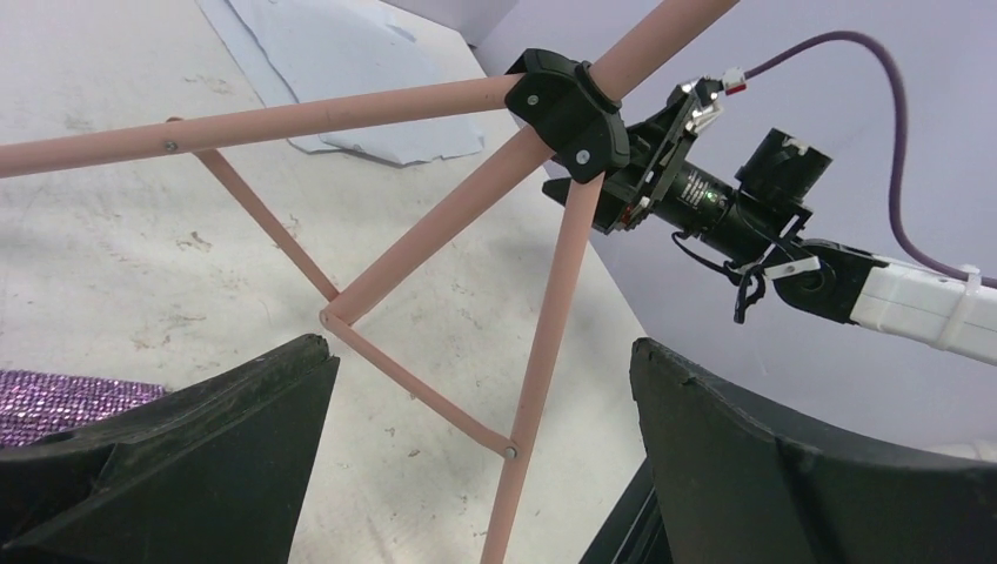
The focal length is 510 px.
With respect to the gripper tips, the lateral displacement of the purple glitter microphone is 18.0 cm to the left.
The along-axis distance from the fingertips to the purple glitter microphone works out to 1.2 cm.
